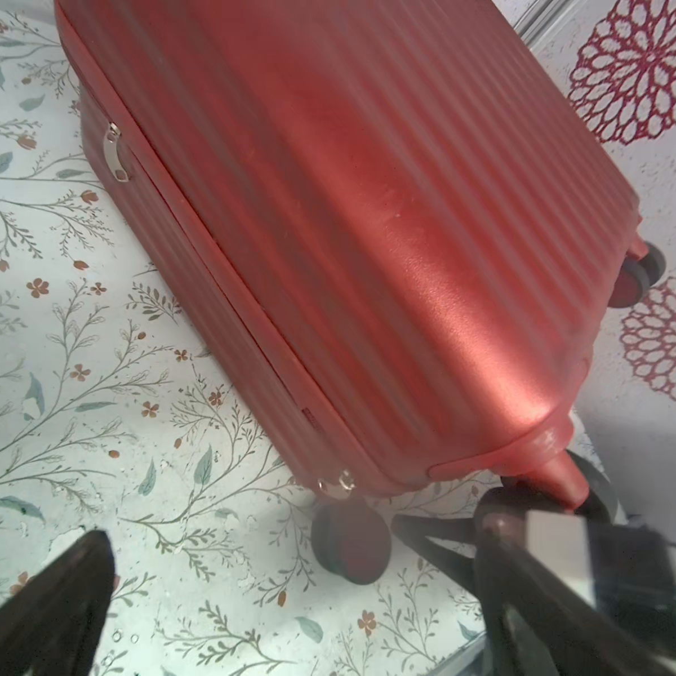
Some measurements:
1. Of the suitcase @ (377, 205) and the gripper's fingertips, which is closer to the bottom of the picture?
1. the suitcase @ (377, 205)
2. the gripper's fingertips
2. the gripper's fingertips
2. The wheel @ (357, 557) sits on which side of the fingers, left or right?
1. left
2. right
2. right
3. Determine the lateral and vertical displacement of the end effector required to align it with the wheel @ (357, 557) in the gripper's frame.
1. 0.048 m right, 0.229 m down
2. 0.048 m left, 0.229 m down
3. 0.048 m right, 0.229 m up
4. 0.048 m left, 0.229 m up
1. 0.048 m right, 0.229 m down
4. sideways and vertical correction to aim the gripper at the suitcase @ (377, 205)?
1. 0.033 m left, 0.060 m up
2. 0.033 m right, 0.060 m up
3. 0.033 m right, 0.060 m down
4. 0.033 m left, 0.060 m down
2. 0.033 m right, 0.060 m up
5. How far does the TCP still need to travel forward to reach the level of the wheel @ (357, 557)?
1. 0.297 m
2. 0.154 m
2. 0.154 m
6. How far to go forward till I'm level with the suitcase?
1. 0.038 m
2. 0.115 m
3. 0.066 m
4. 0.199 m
2. 0.115 m
